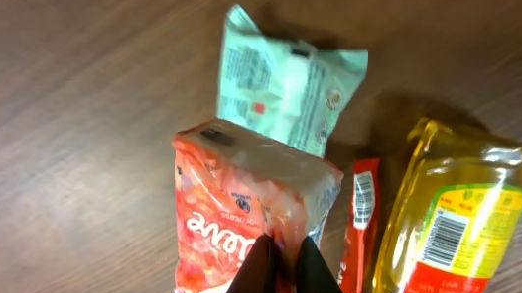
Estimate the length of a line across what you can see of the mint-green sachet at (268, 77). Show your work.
Real size ≈ 7.2 cm
Endpoints: (220, 60), (345, 105)
Apparent size = √((345 - 220)² + (105 - 60)²) = 133 px
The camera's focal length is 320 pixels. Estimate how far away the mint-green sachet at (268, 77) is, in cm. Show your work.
Distance = focal length · real size / apparent size = 320 · 7.2 / 133 = 17.3 cm
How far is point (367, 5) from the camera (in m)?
0.19
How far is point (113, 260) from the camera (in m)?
0.23
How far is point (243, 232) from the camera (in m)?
0.09
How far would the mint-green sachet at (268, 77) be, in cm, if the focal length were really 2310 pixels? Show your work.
Distance = focal length · real size / apparent size = 2310 · 7.2 / 133 = 125.1 cm
